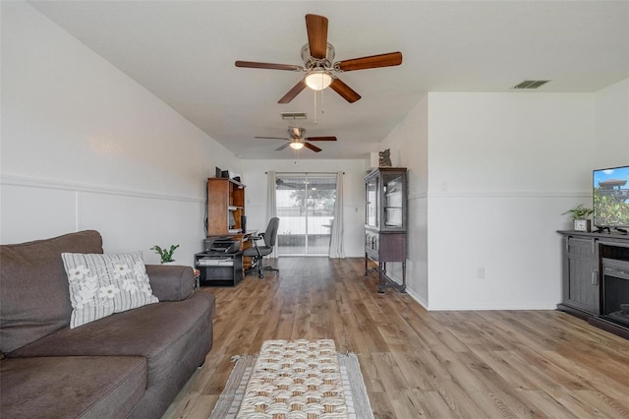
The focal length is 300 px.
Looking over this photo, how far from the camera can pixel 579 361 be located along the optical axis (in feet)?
7.14

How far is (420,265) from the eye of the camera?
146 inches

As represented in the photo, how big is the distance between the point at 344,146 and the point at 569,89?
3.51m

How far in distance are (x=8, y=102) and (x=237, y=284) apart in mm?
3446

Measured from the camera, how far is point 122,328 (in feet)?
4.98

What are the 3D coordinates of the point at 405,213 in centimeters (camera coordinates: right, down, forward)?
(127, 6, 414)

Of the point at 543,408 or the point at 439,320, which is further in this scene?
the point at 439,320

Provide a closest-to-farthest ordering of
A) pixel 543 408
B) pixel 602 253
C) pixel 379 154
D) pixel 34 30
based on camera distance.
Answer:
pixel 543 408
pixel 34 30
pixel 602 253
pixel 379 154

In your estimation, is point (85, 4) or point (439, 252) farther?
point (439, 252)

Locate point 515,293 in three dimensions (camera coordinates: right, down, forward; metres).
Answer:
(2.31, 0.97, 3.41)

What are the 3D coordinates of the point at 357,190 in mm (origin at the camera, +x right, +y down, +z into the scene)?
(1083, -485, 7508)

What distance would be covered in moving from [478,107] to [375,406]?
3.27m

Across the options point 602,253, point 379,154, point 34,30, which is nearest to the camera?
point 34,30

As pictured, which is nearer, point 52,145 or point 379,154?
point 52,145

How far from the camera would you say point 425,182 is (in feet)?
11.6

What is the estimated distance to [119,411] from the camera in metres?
1.08

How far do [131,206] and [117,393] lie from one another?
7.73 ft

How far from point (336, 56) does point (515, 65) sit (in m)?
1.67

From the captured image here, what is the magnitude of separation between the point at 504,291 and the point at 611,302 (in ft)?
2.87

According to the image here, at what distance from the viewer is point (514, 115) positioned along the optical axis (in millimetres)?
3430

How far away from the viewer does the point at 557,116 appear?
3432mm

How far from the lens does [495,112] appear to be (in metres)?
3.43

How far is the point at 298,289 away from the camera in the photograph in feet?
14.1
